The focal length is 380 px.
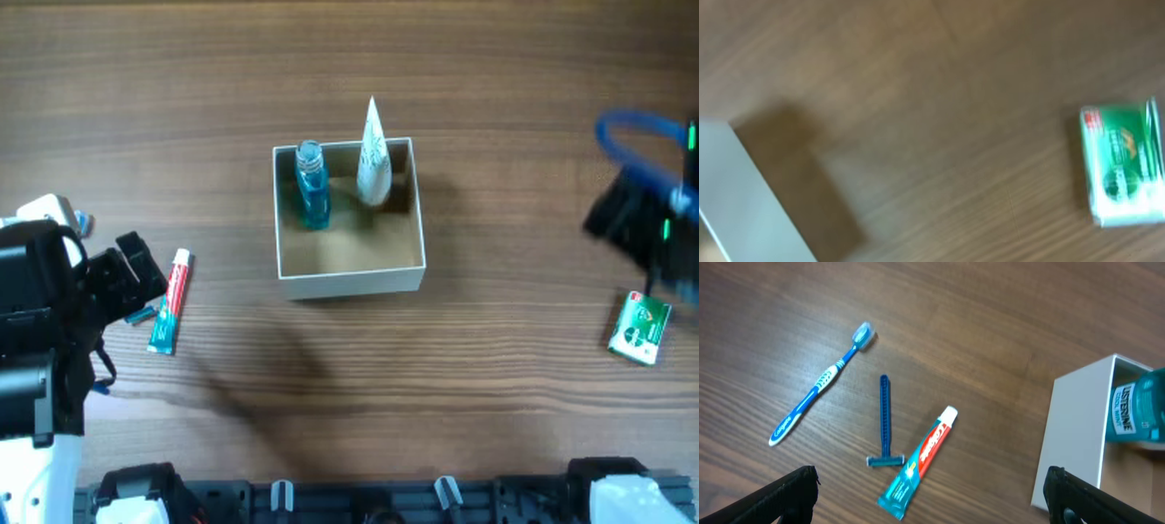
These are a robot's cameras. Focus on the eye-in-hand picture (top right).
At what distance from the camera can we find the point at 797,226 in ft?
1.280

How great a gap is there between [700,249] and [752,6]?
10.79 inches

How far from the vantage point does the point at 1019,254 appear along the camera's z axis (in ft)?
1.126

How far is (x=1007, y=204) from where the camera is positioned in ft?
1.142

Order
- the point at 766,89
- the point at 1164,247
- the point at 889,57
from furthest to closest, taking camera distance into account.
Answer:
the point at 766,89 → the point at 889,57 → the point at 1164,247

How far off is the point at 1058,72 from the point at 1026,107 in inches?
1.64

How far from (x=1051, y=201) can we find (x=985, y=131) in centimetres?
8.7

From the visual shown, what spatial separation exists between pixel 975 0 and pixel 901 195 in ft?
0.655

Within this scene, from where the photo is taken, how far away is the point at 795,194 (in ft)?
1.288

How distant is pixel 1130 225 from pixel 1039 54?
17.1 cm

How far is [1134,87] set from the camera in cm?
33.2

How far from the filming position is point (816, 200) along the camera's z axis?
38.7cm

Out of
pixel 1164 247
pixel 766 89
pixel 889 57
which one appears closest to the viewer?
pixel 1164 247

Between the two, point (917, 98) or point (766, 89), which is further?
point (766, 89)

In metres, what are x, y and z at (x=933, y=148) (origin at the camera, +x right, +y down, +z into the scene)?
(0.001, 0.017, 0.366)

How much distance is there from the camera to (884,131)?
0.377m

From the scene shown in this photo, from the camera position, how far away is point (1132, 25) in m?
0.336

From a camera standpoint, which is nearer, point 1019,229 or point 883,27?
point 1019,229

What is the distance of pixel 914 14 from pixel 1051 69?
0.463ft

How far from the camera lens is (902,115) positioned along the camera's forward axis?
0.374m

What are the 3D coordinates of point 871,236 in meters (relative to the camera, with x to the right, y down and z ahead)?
(-0.061, 0.106, 0.373)

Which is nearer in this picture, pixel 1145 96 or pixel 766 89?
pixel 1145 96

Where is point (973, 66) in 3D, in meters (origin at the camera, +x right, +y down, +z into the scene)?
(0.039, -0.061, 0.363)
